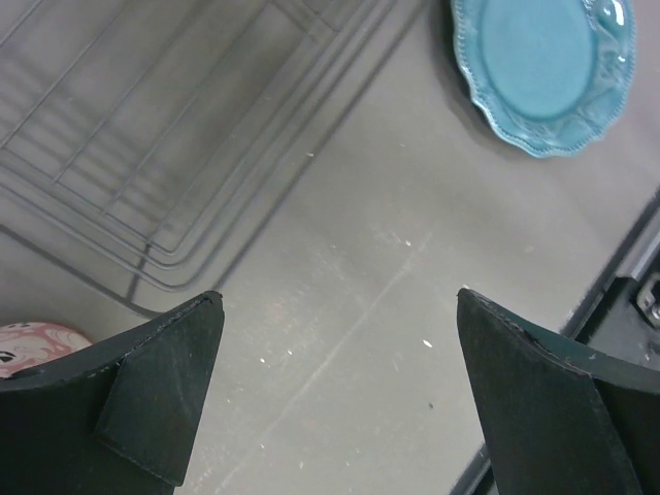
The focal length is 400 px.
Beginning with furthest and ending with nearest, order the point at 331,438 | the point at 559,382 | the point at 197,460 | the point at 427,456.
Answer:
the point at 427,456, the point at 331,438, the point at 197,460, the point at 559,382

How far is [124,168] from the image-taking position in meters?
0.257

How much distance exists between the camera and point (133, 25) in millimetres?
253

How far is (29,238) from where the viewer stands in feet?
0.791

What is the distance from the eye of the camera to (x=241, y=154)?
282mm

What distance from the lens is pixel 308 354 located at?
1.021ft

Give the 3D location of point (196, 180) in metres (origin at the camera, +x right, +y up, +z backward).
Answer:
(-0.094, 0.046, -0.273)

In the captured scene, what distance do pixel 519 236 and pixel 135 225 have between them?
32.5 centimetres

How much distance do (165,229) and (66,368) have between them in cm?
20.3

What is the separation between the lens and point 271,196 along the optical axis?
292 mm

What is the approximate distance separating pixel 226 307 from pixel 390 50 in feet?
0.772

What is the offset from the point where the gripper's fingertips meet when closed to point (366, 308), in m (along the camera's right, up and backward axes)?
(0.024, -0.030, -0.176)

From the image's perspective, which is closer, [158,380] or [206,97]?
[158,380]

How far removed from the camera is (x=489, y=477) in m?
0.386

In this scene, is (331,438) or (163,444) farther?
(331,438)

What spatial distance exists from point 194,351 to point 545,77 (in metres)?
0.389

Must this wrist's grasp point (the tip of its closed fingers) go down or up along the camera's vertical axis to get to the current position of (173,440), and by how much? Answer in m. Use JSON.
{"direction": "down", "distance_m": 0.032}

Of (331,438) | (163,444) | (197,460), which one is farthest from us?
(331,438)

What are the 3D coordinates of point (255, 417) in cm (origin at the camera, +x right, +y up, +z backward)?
(-6.0, -12.6, -29.9)

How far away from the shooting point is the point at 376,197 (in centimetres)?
32.2

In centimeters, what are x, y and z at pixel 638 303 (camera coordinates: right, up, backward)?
(32.9, -6.0, -43.1)

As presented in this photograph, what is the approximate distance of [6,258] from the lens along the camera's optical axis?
238 millimetres

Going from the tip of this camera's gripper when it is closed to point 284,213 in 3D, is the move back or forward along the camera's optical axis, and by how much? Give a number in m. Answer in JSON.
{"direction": "forward", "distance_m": 0.147}

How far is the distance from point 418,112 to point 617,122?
241 millimetres

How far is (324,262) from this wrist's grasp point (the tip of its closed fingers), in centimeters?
16.1

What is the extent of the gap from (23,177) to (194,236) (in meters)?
0.103

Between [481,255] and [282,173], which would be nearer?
[282,173]
